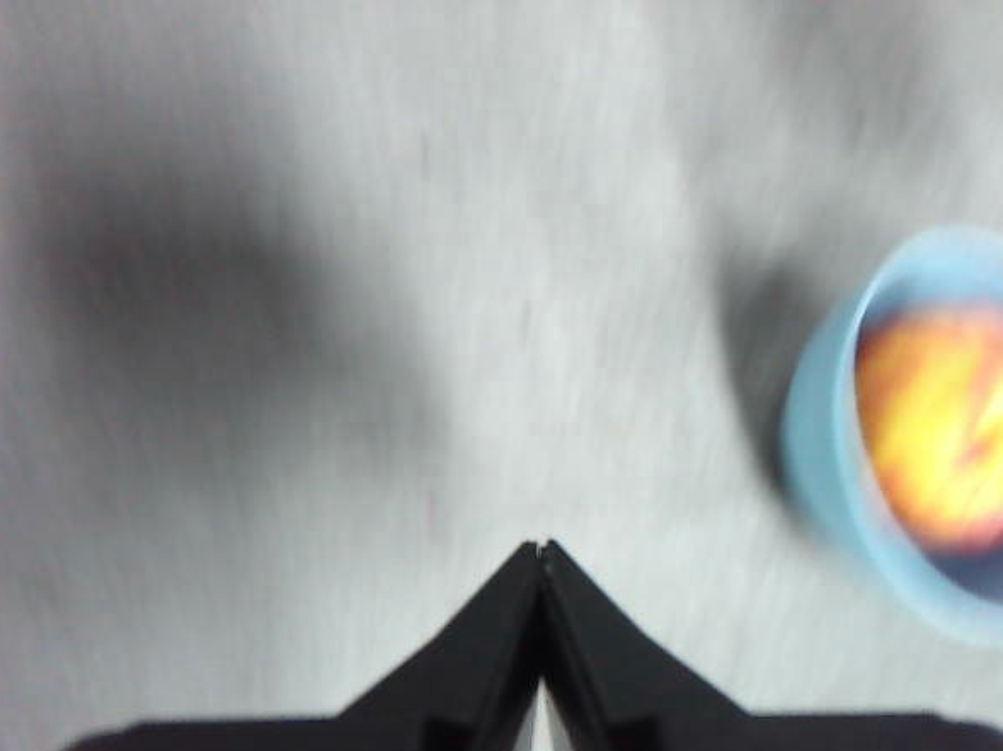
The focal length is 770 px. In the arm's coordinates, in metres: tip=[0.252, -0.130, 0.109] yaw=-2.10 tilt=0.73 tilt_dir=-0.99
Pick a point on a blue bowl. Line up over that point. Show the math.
Blue bowl: pixel (821, 428)
Going straight down, the gripper lands at: (410, 593)
Gap right in the image ≈ 0.111 m
Gap up in the image ≈ 0.048 m
Image right, in the arm's axes = (cos(yaw), sin(yaw)) = (cos(-2.10), sin(-2.10)) = (-0.505, -0.863)
Image up, in the arm's axes = (-sin(yaw), cos(yaw)) = (0.863, -0.505)
Move = gap right × image right + gap up × image up = 0.111 × (-0.505, -0.863) + 0.048 × (0.863, -0.505) = (-0.015, -0.120) m
New position = tip + move = (0.252, -0.130) + (-0.015, -0.120) = (0.237, -0.250) m
Length of the move = √((-0.015)² + (-0.120)²) = 0.121 m
Lined up before moving (within 0.02 m)? 0.121 ≥ 0.02, so no
